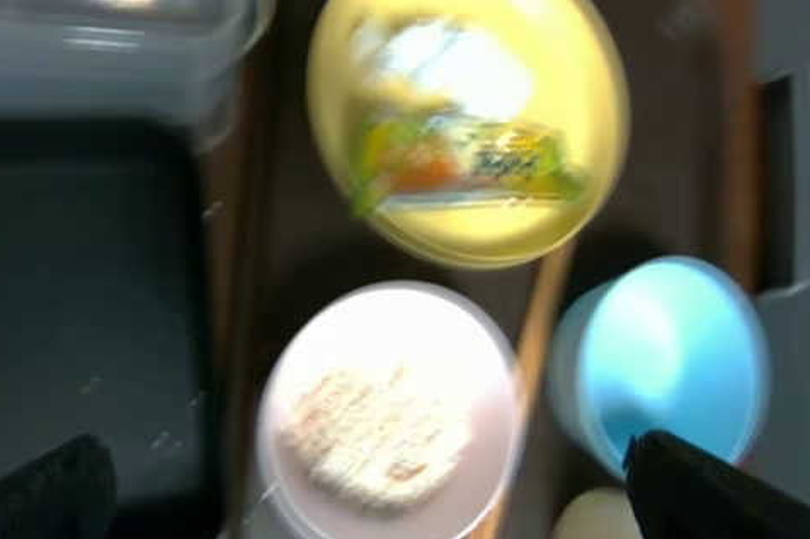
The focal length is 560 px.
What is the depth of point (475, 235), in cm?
30.7
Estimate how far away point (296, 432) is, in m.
0.271
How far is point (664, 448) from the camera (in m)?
0.084
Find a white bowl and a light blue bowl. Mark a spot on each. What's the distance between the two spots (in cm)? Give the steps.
White bowl: at (405, 323), depth ≈ 27.5 cm
Light blue bowl: at (659, 351), depth ≈ 33.7 cm
Offset across the image ≈ 16.1 cm
Depth offset = 33.7 − 27.5 = 6.2 cm
Distance = √(offset across the image² + depth offset²) = √(16.1² + 6.2²) = 17.3 cm
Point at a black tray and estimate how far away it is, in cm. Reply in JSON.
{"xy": [12, 306], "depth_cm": 24.1}
